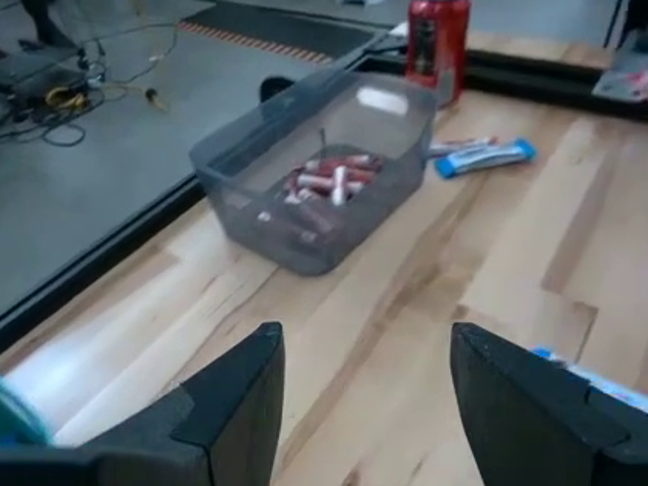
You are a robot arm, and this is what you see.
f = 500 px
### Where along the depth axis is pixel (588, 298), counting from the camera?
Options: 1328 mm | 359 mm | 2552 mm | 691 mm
359 mm

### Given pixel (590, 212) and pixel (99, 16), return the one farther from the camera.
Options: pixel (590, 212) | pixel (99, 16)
pixel (99, 16)

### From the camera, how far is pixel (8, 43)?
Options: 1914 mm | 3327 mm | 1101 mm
3327 mm

